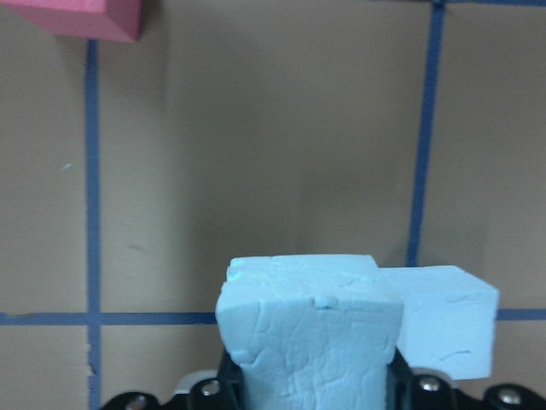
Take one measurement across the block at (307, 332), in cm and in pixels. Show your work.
Real span ≈ 6.1 cm
Endpoints: (220, 332), (397, 332)
Span in pixels = 397 - 220 = 177 px
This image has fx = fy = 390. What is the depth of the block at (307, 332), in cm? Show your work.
Depth = focal length * real span / span in pixels = 390 * 6.1 / 177 = 13.4 cm
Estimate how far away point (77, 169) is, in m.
0.278
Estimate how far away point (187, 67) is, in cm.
27.6
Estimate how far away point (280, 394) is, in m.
0.140
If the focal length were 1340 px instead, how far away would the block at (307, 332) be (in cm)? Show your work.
Depth = focal length * real span / span in pixels = 1340 * 6.1 / 177 = 46.2 cm
